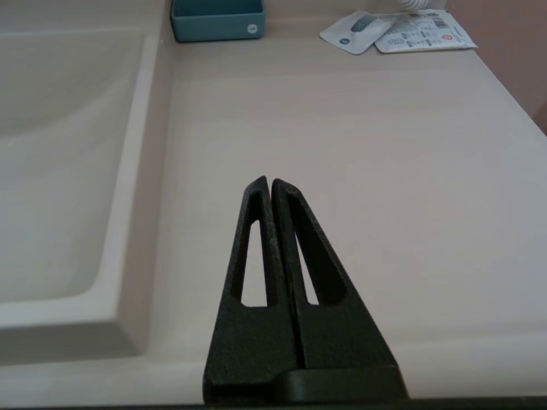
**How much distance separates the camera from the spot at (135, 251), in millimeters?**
roughly 245 mm

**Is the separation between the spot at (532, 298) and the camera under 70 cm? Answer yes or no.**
yes

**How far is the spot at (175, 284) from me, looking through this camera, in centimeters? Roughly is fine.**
roughly 27 cm

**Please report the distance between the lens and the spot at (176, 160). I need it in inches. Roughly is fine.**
roughly 14 in

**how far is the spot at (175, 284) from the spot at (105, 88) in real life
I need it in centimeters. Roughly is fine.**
roughly 27 cm

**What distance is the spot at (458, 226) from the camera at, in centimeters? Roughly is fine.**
roughly 31 cm

